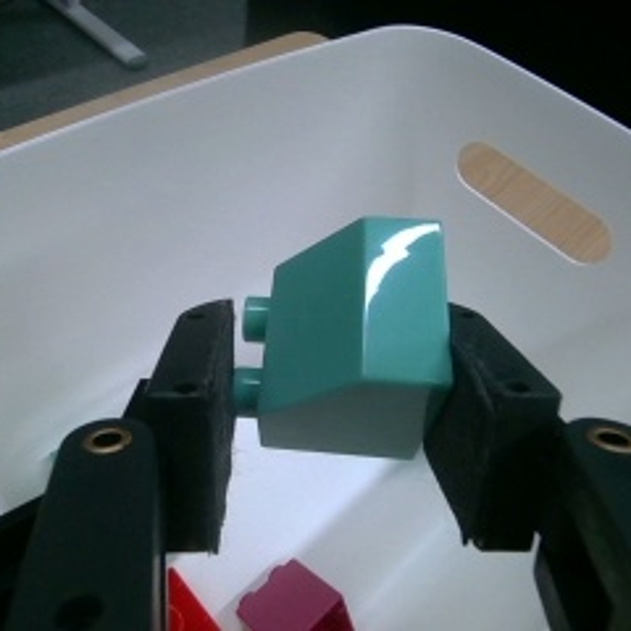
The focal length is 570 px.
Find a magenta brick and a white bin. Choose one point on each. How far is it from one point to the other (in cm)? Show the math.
Magenta brick: pixel (298, 598), depth ≈ 21.4 cm
White bin: pixel (145, 169), depth ≈ 20.8 cm
Difference across the image ≈ 16.9 cm
Depth difference = 21.4 − 20.8 = 0.6 cm
Total distance = √(difference across the image² + depth difference²) = √(16.9² + 0.6²) = 16.9 cm
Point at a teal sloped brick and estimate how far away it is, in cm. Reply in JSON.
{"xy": [353, 337], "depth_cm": 8.9}
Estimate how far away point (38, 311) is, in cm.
21.0
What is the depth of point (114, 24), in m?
1.806
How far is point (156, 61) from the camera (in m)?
1.703
